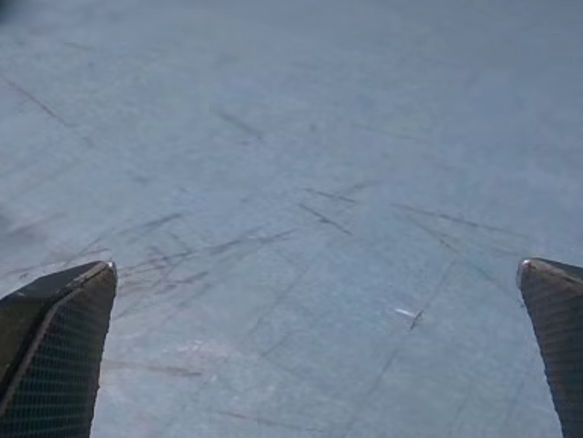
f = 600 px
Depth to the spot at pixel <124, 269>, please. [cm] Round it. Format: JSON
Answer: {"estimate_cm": 19}
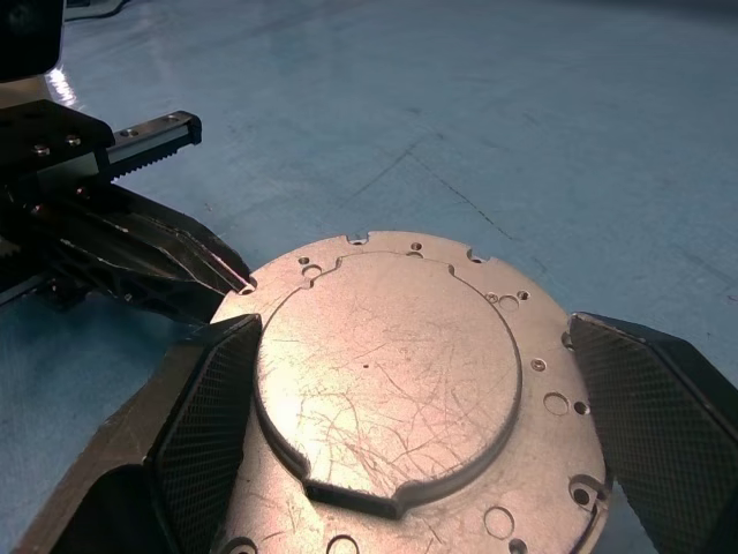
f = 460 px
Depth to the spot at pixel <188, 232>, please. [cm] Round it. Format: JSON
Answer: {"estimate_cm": 13}
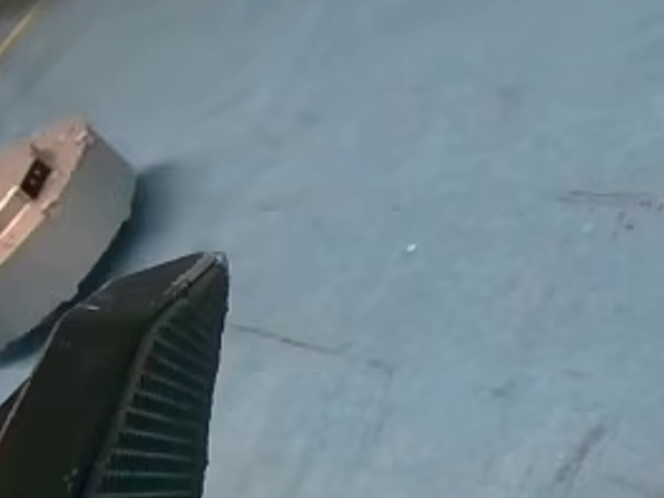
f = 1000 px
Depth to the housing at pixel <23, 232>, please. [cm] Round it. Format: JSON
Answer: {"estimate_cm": 33}
